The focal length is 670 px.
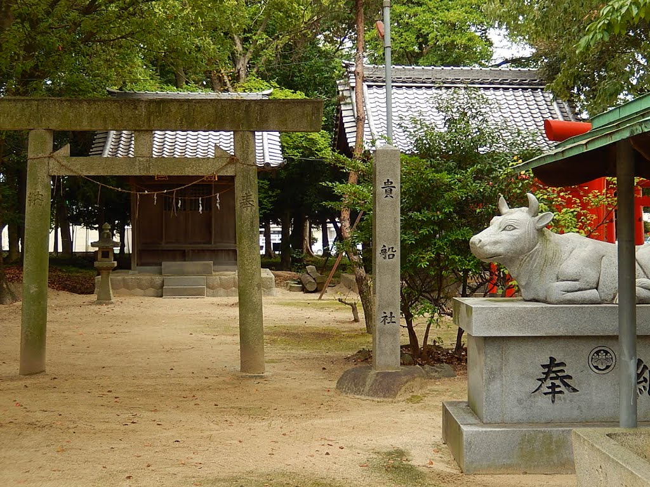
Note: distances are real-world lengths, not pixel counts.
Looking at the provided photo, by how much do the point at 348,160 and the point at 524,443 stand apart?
5556 mm

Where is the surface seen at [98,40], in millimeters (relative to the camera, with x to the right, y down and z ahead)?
(-4694, -4209, 13797)

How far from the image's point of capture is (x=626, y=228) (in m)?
4.29

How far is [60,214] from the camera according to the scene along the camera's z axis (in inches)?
1054

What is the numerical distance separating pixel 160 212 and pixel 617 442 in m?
19.0

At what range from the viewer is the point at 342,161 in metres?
9.98

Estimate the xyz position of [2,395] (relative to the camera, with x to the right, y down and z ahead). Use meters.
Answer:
(-3.61, 1.70, 7.47)

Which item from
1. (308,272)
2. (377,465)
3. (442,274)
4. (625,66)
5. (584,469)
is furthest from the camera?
(308,272)

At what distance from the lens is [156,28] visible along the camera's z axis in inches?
523

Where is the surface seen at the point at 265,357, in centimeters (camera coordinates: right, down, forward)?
(-90, 173, 1005)

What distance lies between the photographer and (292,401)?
755cm

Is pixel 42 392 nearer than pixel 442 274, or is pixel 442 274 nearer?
pixel 42 392

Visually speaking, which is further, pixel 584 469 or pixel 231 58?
pixel 231 58

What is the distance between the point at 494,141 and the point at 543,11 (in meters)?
3.64

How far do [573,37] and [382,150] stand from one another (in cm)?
574

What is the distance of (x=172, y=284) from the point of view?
19828mm

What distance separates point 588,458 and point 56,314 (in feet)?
45.3

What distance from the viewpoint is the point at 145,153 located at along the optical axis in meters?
8.99

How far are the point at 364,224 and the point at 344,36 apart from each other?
17.1 meters

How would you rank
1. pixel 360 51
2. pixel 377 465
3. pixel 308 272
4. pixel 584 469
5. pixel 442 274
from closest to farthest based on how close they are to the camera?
pixel 584 469, pixel 377 465, pixel 442 274, pixel 360 51, pixel 308 272

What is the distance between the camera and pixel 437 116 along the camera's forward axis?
17.6 meters

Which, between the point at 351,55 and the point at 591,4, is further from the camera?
the point at 351,55

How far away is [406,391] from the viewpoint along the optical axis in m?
7.81
